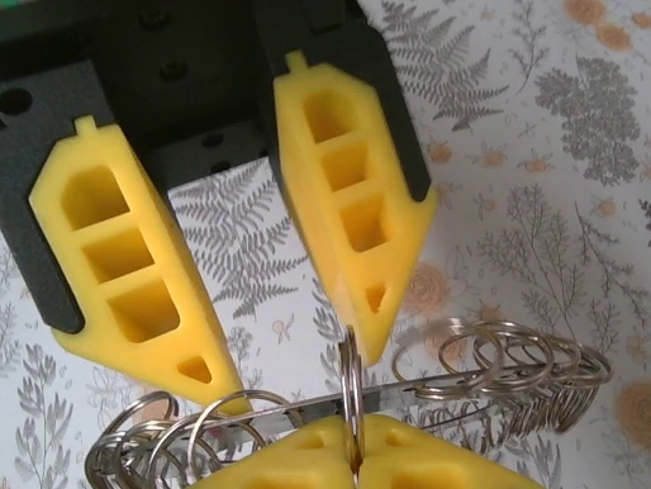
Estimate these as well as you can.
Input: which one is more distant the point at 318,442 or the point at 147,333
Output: point at 147,333
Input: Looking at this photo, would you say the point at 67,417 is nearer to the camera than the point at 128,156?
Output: no
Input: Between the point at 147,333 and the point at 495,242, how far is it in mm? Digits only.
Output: 312
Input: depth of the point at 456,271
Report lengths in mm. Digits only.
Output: 360
